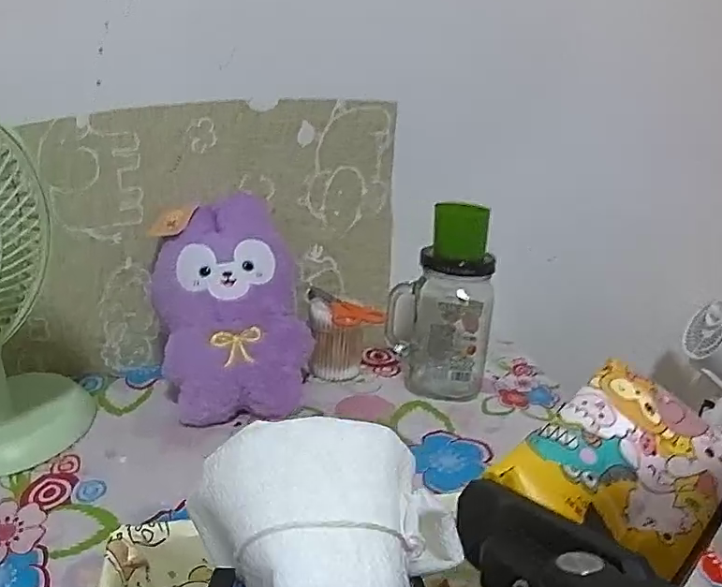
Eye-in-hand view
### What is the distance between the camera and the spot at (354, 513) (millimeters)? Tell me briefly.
About 97 millimetres from the camera.

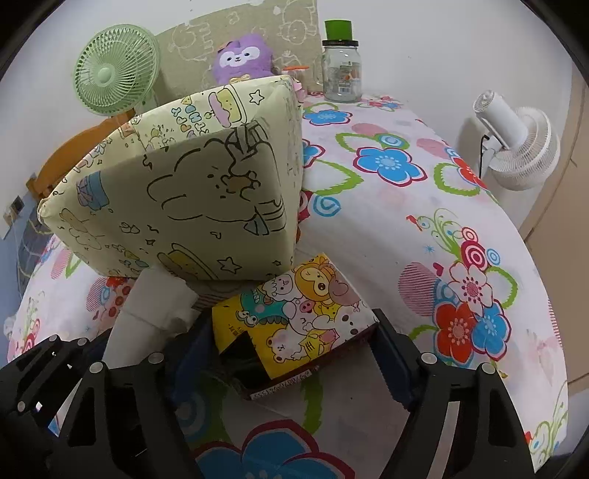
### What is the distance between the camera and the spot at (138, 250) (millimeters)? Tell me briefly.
About 119 millimetres from the camera.

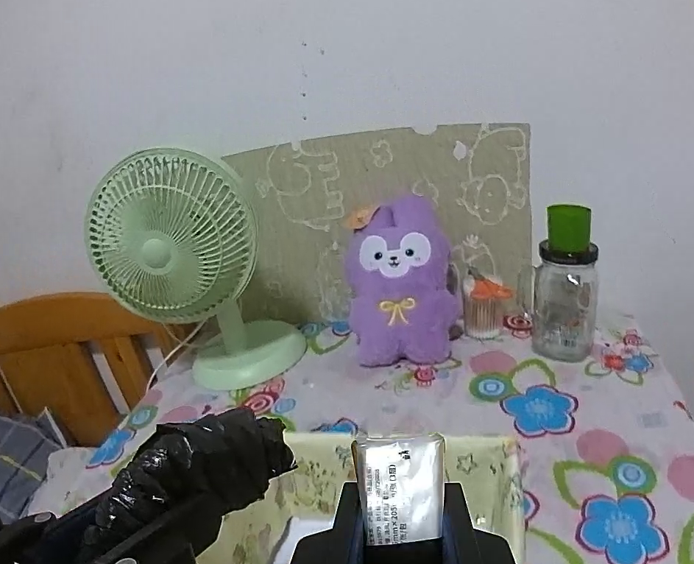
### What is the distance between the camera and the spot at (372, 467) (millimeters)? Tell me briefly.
About 100 millimetres from the camera.

